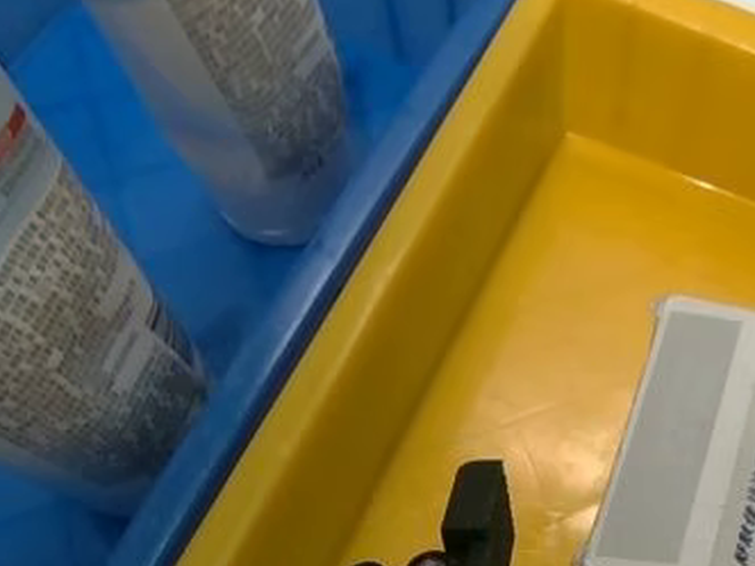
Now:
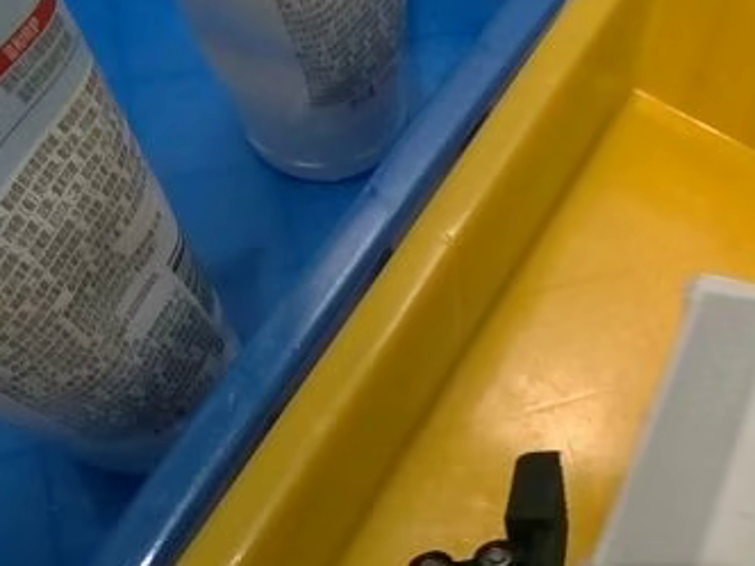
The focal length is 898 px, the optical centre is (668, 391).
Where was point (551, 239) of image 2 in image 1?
[500, 275]
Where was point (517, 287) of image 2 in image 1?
[472, 320]
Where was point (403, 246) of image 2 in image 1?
[348, 289]
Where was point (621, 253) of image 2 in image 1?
[565, 280]
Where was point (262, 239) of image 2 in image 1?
[241, 303]
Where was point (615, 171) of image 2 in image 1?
[553, 208]
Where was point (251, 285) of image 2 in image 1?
[234, 344]
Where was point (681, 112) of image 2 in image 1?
[609, 148]
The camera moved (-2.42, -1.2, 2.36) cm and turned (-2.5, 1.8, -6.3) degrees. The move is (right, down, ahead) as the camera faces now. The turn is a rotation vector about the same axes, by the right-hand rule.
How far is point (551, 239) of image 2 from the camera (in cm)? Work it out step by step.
In image 1: (500, 275)
Lens distortion: small
Without the rotation = (500, 275) rotated by (2.5, -1.8, 6.3) degrees = (486, 215)
Disparity in x = 486 − 551 = -65 px
Pixels from centre = 486 − 668 = -182 px
Depth = (focal length × move right − pixels from centre × move ahead) / disparity = (898 × (-2.42) − (-182) × 2.36) / (-65) = (-2173.16 − (-429.52)) / (-65) = -1743.64 / (-65) = 26.8 cm
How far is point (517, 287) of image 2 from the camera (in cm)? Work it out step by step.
In image 1: (472, 320)
Lens distortion: small
Without the rotation = (472, 320) rotated by (2.5, -1.8, 6.3) degrees = (453, 257)
Disparity in x = 453 − 517 = -64 px
Pixels from centre = 453 − 668 = -215 px
Depth = (focal length × move right − pixels from centre × move ahead) / disparity = (898 × (-2.42) − (-215) × 2.36) / (-64) = (-2173.16 − (-507.4)) / (-64) = -1665.76 / (-64) = 26.0 cm
